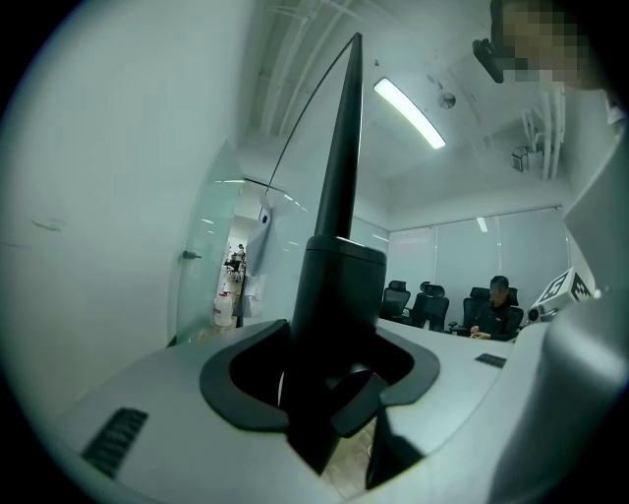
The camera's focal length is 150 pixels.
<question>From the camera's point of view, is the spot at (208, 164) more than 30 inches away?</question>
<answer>Yes</answer>
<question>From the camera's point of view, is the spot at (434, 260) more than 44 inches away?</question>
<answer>Yes</answer>
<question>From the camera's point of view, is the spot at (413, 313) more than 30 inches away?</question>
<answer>Yes</answer>
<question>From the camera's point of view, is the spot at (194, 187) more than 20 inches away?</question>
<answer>Yes</answer>
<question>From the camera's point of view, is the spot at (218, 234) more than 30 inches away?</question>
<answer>Yes</answer>
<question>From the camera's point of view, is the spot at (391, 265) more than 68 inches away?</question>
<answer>Yes</answer>
